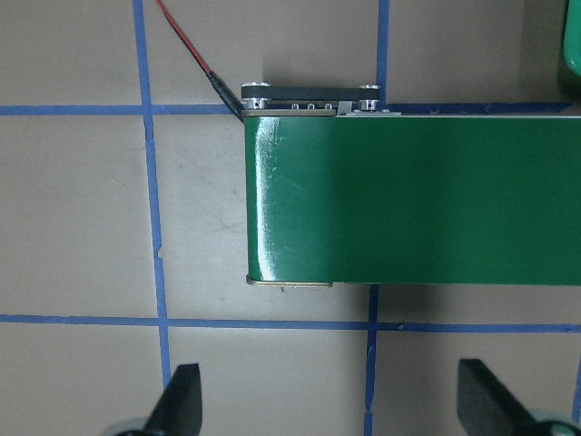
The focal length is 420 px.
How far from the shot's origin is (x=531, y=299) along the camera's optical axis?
0.460 metres

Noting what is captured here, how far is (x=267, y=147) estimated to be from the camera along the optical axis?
0.364m

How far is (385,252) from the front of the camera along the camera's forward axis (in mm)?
379

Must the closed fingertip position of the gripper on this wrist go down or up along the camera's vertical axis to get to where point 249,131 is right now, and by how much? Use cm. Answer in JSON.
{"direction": "up", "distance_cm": 13.4}

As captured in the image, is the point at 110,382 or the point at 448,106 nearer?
the point at 448,106

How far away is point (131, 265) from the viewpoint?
472mm

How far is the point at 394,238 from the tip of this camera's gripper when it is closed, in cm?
23.3

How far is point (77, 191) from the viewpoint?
455 mm

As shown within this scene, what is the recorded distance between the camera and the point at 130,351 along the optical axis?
498mm

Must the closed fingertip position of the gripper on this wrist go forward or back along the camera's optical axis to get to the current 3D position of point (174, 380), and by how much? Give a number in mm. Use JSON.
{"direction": "back", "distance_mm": 29}

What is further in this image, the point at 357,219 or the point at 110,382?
the point at 110,382

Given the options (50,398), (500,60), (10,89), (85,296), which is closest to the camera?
(500,60)

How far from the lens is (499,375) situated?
483 millimetres

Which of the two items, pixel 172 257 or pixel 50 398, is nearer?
pixel 172 257

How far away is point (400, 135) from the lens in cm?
35.7

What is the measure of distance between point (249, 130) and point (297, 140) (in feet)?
0.139

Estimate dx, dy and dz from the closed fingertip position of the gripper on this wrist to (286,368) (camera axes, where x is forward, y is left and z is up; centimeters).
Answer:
(33.2, 2.0, -11.7)

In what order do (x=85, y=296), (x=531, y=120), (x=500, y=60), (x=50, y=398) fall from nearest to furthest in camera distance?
(x=531, y=120), (x=500, y=60), (x=85, y=296), (x=50, y=398)

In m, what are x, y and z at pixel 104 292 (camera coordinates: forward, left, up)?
(0.482, 0.215, -0.084)

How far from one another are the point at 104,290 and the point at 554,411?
0.540m

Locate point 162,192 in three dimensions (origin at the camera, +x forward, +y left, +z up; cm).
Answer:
(45.1, 13.9, 2.9)

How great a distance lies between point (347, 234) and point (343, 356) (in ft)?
0.592

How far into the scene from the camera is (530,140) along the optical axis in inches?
13.90

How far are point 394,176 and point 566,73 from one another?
208 mm

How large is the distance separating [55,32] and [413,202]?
0.386m

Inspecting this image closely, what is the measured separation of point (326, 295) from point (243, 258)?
0.331 feet

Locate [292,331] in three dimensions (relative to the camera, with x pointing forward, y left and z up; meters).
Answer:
(0.482, 0.000, -0.129)
